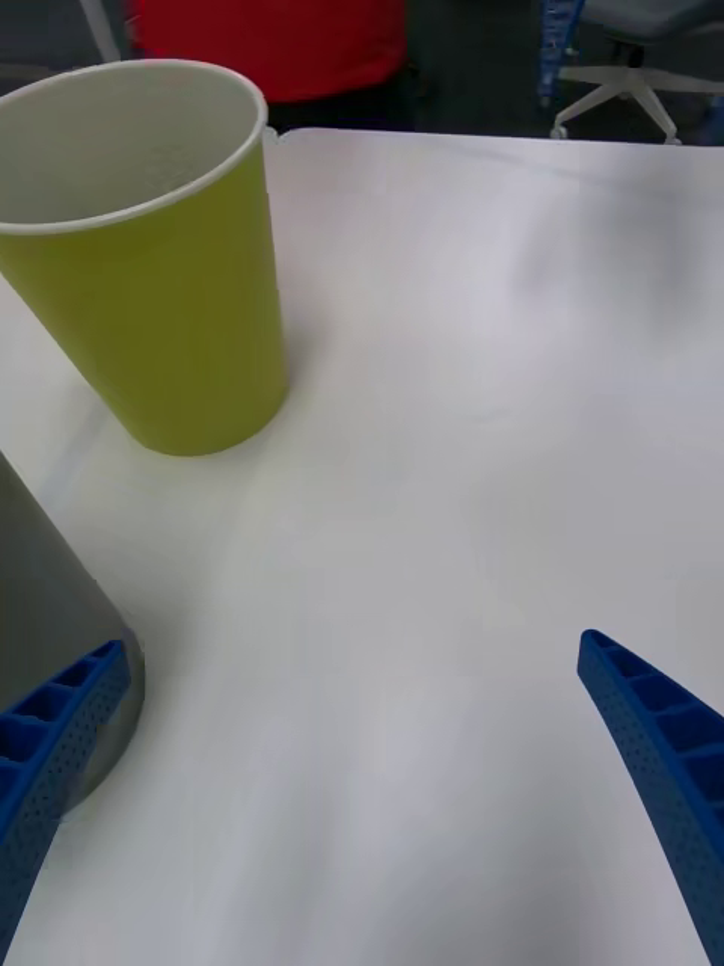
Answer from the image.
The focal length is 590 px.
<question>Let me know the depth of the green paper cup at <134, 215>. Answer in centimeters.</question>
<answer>around 30.8 centimeters</answer>
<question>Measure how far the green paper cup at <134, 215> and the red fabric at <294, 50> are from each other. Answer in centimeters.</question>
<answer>around 65.4 centimeters</answer>
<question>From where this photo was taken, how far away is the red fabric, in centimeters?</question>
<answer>around 78.8 centimeters</answer>
